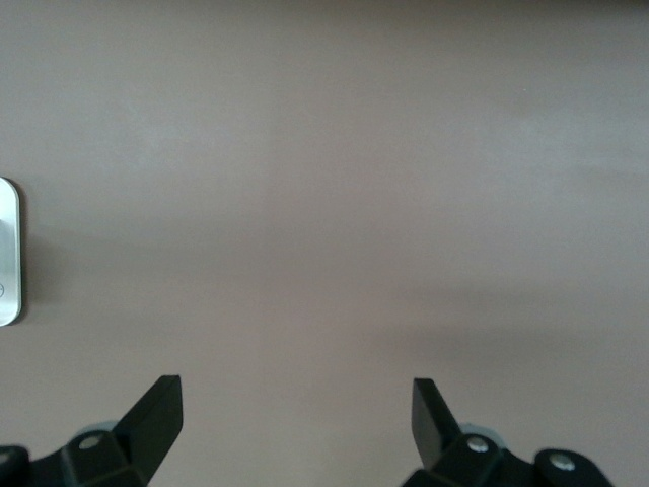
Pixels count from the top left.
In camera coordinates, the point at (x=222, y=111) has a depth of 54.9 centimeters.
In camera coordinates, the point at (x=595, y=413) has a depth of 61.2 centimeters.
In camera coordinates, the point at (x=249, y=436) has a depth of 61.1 centimeters.
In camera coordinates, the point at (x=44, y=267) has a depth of 57.3 centimeters.
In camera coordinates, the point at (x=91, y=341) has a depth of 58.8 centimeters.
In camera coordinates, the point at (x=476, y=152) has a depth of 56.0 centimeters.
